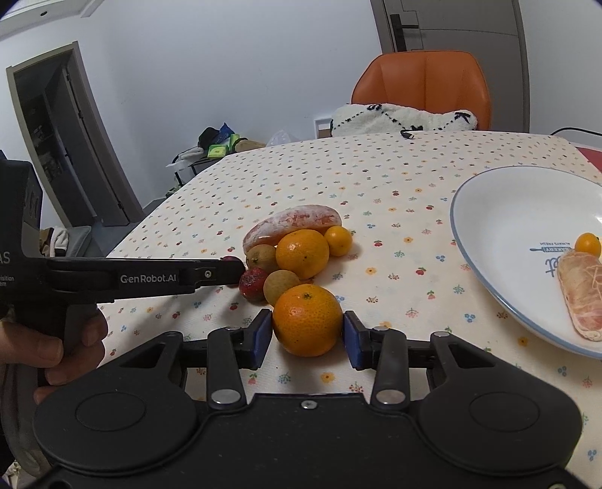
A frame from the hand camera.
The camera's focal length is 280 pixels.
Given the white blue-rimmed bowl at (489,210) and the round orange at (307,318), return the one farther from the camera. -> The white blue-rimmed bowl, I'd say.
The spot at pixel (226,96) vs the spot at pixel (189,250), which is nearer the lens? -> Should be the spot at pixel (189,250).
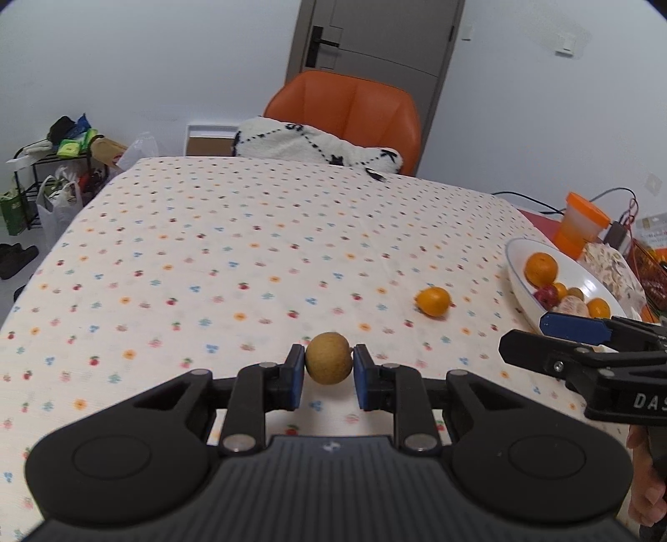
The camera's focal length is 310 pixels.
Given the orange-lidded cup at (582,223) and the orange chair at (350,111), return the one farther from the camera. -> The orange chair, I'd say.
The small round brown fruit at (328,364) vs the small orange fruit at (433,302), which is nearer the lens? -> Should be the small round brown fruit.
